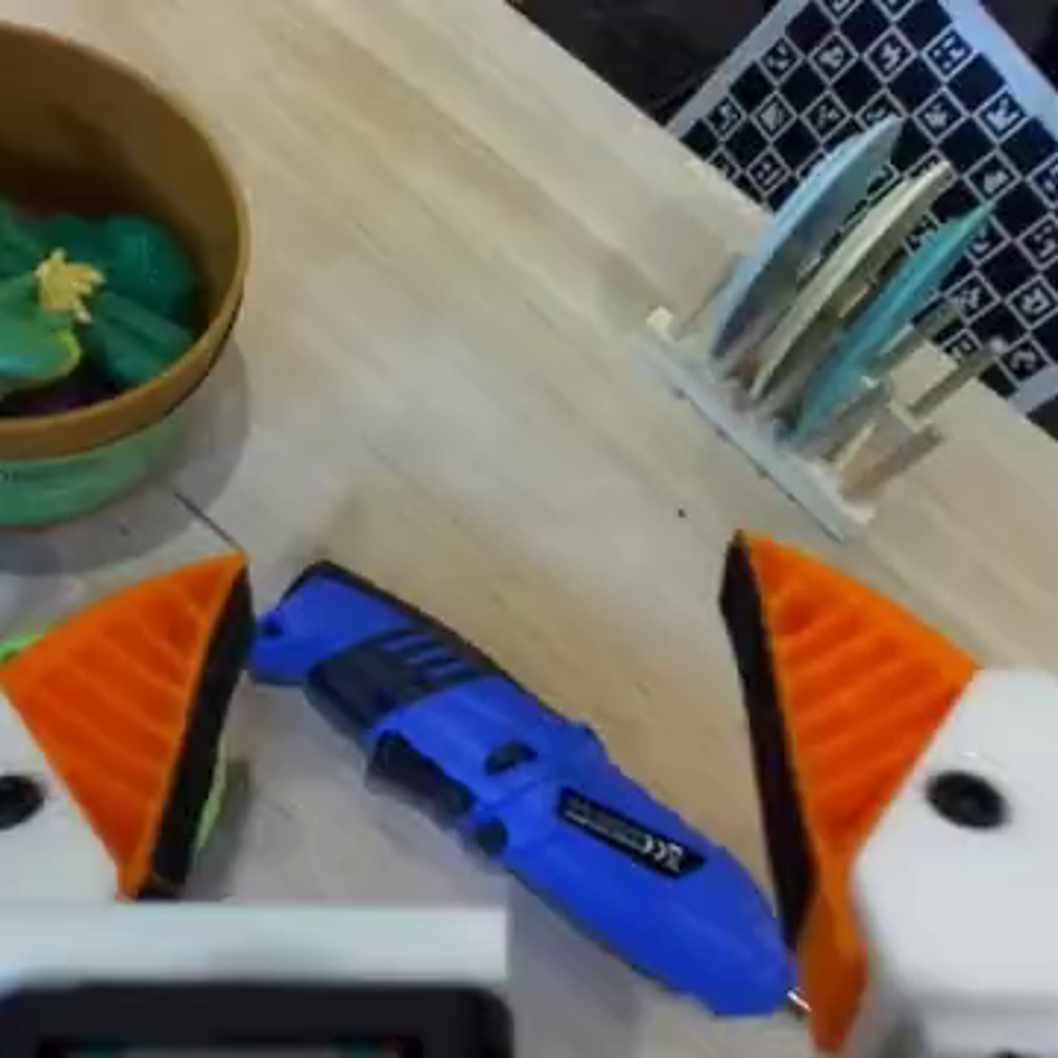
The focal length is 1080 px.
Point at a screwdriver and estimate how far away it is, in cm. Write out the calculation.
Location: (515, 792)
Edge pixels: (486, 857), (583, 727)
Apparent size = √((583 − 486)² + (857 − 727)²) = 162 px
Real size ≈ 5.1 cm
Distance from the camera = focal length × real size ÷ apparent size = 1080 × 5.1 ÷ 162 = 34.0 cm
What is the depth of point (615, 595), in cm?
41.7
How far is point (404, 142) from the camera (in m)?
0.483
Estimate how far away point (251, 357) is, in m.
0.412
